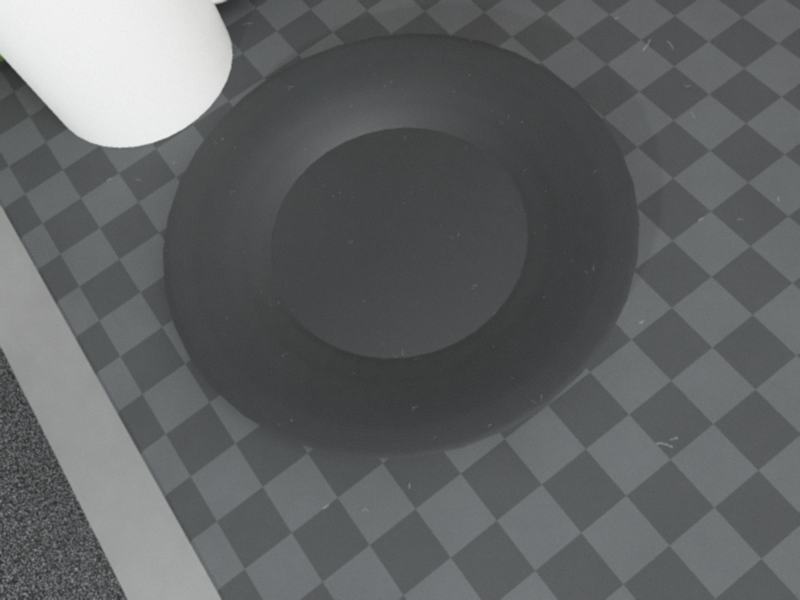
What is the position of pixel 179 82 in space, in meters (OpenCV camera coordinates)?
(-0.095, -0.094, 0.306)

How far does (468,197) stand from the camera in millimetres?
288

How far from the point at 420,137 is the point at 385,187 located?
2.8 cm

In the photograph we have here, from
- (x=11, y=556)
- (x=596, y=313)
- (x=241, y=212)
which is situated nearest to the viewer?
(x=596, y=313)

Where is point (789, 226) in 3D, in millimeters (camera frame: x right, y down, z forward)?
(148, -28, 269)

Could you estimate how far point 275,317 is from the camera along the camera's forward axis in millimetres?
275

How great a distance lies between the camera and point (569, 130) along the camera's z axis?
11.10 inches

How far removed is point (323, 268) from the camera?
11.16 inches

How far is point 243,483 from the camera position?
258mm

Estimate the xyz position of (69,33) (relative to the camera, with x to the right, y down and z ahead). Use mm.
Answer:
(-122, -99, 262)

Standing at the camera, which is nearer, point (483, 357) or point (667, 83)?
point (483, 357)

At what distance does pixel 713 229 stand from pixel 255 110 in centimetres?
19.3

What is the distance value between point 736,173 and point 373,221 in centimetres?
14.5

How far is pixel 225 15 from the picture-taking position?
0.35 m

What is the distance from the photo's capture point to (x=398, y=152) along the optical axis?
30.1 cm

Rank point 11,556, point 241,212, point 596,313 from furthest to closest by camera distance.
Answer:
point 11,556, point 241,212, point 596,313

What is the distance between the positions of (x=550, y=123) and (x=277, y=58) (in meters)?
0.14

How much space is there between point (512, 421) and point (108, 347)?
0.17 m

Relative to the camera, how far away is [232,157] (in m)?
0.30

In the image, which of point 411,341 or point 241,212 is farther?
point 241,212

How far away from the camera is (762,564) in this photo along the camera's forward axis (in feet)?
0.74

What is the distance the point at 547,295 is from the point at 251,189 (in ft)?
0.42
